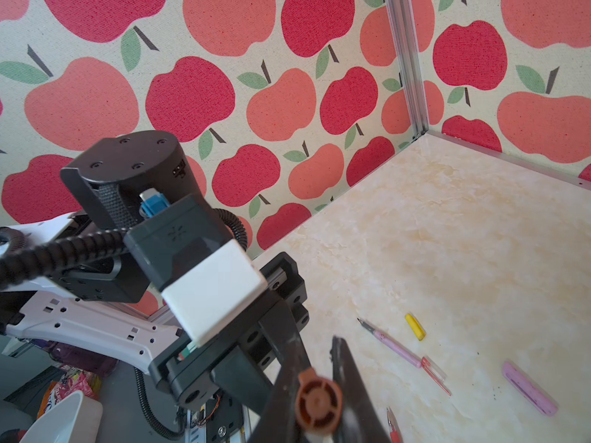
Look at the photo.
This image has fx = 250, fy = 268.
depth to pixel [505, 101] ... 48 cm.
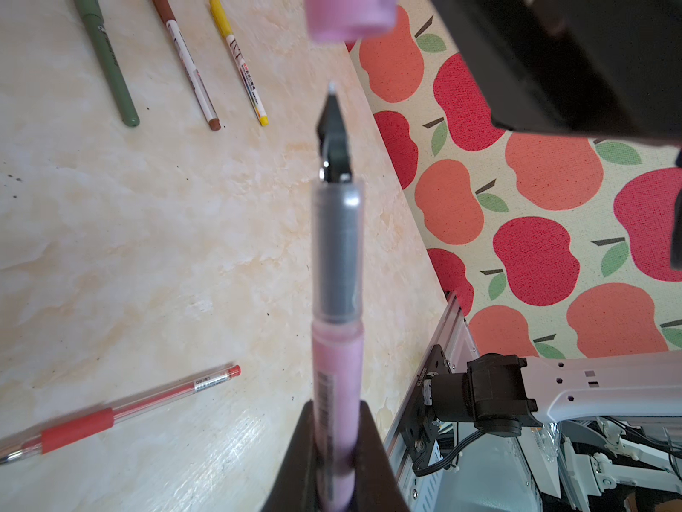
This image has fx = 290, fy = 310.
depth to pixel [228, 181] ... 28 cm.
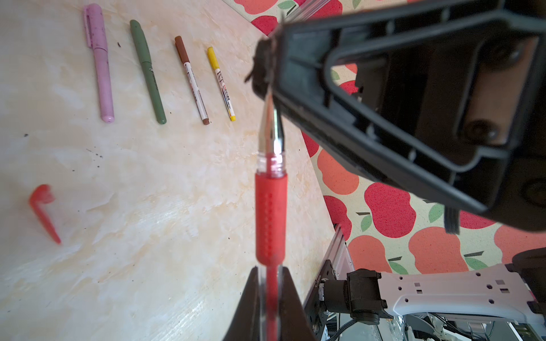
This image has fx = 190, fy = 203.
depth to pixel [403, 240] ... 65 cm.
